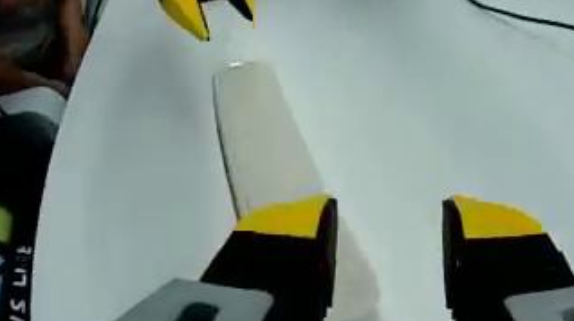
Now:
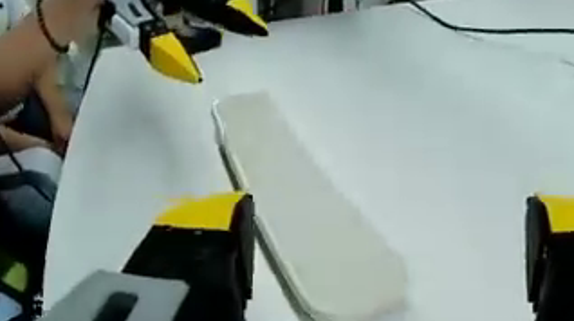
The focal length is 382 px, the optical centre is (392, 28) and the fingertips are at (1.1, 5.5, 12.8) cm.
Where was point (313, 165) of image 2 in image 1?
[303, 150]
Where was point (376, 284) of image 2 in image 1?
[346, 290]
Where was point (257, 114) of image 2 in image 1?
[256, 86]
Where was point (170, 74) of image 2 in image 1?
[180, 25]
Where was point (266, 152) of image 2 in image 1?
[258, 130]
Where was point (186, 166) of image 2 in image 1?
[183, 136]
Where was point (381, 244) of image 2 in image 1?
[354, 247]
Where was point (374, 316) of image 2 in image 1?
out of view
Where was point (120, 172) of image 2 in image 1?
[117, 133]
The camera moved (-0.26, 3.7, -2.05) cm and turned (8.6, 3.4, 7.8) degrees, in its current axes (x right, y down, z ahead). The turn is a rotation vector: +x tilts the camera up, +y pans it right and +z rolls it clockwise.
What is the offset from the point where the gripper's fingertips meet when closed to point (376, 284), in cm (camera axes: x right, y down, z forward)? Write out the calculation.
In image 1: (346, 290)
Lens distortion: too large to triangulate
Depth by eye ≈ 14.6 cm
Right of the camera ≈ -0.8 cm
Down from the camera ≈ 11.7 cm
From the fingertips = (right, down, depth) − fingertips = (-0.8, 11.7, 14.6) − (1.1, 5.5, 12.8) = (-1.9, 6.2, 1.8) cm
Would closing now pinch that exact spot? no
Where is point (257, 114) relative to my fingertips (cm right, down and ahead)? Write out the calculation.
In image 1: (256, 86)
Lens distortion: small
Without the rotation = (256, 86) rotated by (-8.6, -3.4, -7.8) degrees = (238, 169)
Shift in y = 169 − 114 = 55 px
Pixels from centre = 169 − 28 = 141 px
Depth = (focal length × move down − pixels from centre × move ahead) ÷ shift = (382 × 3.7 − 141 × (-2.05)) ÷ 55 = (1413.4 − (-289.05)) ÷ 55 = 1702.45 ÷ 55 = 31.0 cm
Right of the camera ≈ -11.7 cm
Down from the camera ≈ 7.4 cm
From the fingertips = (right, down, depth) − fingertips = (-11.7, 7.4, 31.0) − (1.1, 5.5, 12.8) = (-12.8, 1.9, 18.2) cm
Would closing now pinch that exact spot? no
